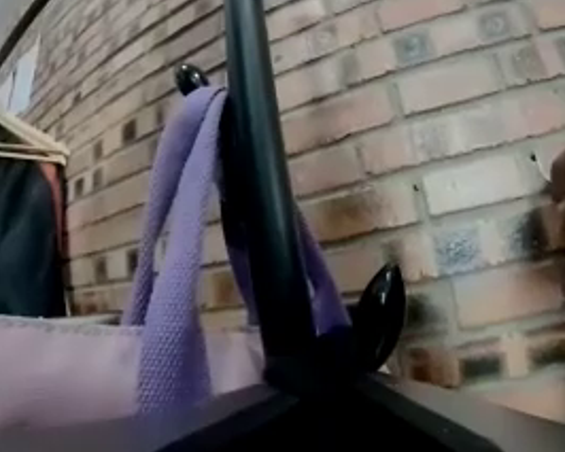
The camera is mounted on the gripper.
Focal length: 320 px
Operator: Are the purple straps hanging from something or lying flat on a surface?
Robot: The purple straps are hanging, looped over a dark hook.
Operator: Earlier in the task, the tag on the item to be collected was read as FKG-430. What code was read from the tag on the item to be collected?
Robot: FKG-430
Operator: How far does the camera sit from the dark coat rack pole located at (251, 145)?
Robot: About 15.5cm
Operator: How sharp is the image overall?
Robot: The image is somewhat soft and blurry, with little fine detail.
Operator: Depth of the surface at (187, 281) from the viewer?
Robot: About 13.4cm
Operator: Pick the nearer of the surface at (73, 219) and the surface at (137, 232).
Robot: The surface at (137, 232)
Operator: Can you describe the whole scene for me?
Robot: A black pole with hooks stands in front of a brick wall, and a pale bag hangs there by its purple straps. At the left, dark clothing hangs near some light-coloured hangers. Dark gripper parts show along the bottom edge.
